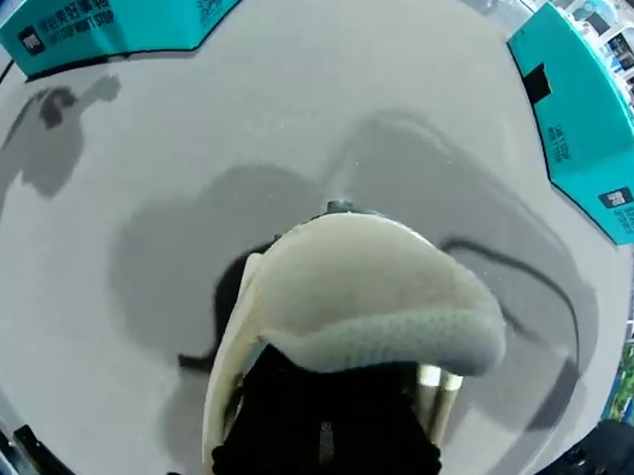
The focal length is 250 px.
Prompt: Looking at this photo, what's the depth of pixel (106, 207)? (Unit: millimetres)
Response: 136

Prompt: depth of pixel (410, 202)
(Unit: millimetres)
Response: 167

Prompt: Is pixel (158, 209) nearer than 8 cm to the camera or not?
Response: no

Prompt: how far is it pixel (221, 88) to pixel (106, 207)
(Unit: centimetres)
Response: 12.2

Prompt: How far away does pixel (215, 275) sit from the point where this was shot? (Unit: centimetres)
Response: 14.2

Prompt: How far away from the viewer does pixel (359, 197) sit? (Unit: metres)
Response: 0.162

